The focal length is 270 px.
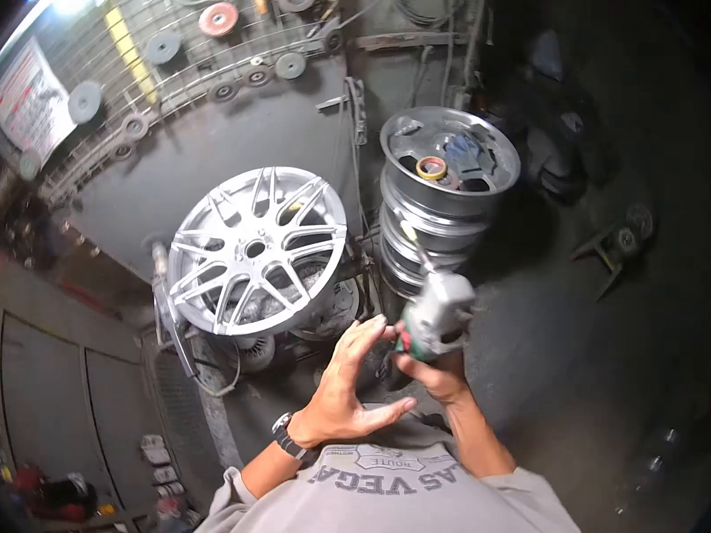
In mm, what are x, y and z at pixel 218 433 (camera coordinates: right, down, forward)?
(-740, 906, 1136)

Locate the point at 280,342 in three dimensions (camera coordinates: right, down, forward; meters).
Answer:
(-0.369, 0.380, 1.284)

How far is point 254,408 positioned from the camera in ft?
4.03

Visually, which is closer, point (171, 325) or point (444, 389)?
point (444, 389)

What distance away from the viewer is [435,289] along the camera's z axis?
11.39 inches

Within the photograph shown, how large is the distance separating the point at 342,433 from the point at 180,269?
0.70m

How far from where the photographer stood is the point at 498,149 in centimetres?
85.0

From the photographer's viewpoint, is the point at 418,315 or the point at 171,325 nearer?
the point at 418,315

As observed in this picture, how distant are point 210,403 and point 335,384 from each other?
1342 millimetres

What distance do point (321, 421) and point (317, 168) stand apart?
3.267 ft

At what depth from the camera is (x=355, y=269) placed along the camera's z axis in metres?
0.79

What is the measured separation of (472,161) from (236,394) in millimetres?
1505

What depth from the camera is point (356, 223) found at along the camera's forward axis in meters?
1.46

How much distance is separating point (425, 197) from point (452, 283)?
65.7 centimetres

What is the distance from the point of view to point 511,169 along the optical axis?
785mm

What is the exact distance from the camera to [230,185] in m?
0.80

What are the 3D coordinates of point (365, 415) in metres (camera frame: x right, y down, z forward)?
(0.013, 0.173, 0.283)

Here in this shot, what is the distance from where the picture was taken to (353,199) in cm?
130.3

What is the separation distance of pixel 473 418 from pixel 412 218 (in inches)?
30.75

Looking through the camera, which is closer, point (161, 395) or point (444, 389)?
point (444, 389)

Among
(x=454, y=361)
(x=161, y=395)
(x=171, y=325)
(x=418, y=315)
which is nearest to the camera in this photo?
(x=418, y=315)

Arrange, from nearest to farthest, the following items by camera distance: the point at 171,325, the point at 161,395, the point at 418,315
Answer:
the point at 418,315, the point at 171,325, the point at 161,395

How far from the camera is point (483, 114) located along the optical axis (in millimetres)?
1204
